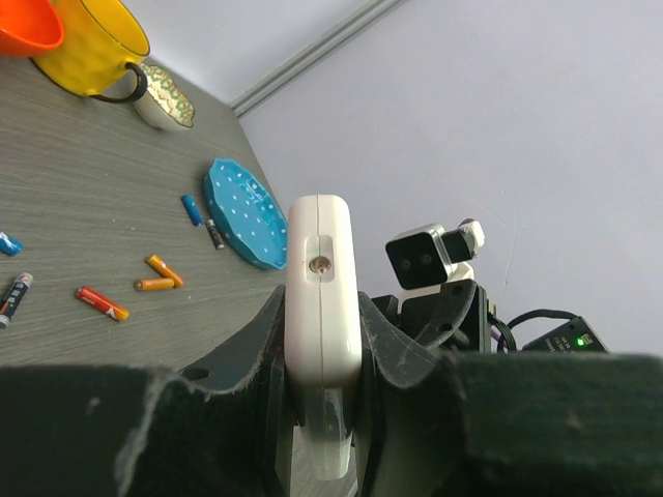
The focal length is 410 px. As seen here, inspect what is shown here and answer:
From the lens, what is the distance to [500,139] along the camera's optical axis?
0.730 metres

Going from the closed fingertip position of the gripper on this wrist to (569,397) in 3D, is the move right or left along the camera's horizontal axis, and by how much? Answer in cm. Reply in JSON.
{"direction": "right", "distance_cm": 2.2}

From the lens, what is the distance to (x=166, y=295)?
1.324ft

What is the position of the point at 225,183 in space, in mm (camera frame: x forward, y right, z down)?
(626, -165, -103)

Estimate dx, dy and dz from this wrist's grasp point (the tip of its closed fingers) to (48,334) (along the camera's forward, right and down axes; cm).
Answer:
(13.1, -19.5, 4.1)

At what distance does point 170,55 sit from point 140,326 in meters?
0.540

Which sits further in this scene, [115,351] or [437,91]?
[437,91]

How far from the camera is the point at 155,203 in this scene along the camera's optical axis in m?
0.466

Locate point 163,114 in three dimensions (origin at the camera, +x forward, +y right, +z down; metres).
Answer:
(0.516, -0.216, -0.174)

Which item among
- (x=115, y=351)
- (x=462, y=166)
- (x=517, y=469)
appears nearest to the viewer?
(x=517, y=469)

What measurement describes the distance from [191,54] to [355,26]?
328 millimetres

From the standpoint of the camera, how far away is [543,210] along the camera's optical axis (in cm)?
70.4

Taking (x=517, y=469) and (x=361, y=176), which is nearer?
(x=517, y=469)

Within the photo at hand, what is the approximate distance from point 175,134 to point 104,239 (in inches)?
10.74

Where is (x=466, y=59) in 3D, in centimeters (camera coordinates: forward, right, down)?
(75.5, 25.1, -35.8)

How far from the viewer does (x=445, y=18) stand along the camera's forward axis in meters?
0.771

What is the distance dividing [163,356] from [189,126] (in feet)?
1.070

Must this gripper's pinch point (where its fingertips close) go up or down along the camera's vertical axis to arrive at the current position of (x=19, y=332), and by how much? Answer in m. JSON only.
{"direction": "down", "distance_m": 0.036}

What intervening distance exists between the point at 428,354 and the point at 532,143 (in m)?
0.737

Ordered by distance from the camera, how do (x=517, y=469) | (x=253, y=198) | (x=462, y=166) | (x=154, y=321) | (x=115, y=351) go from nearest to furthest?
(x=517, y=469) < (x=115, y=351) < (x=154, y=321) < (x=253, y=198) < (x=462, y=166)

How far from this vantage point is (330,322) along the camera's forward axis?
0.278 feet

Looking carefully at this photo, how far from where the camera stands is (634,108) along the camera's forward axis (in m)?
0.666

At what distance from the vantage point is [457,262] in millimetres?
296

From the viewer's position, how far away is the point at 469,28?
0.756 m

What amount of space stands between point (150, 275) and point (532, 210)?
0.621 meters

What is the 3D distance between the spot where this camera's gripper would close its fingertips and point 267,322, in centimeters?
3.7

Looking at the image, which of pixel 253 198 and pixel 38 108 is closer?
pixel 38 108
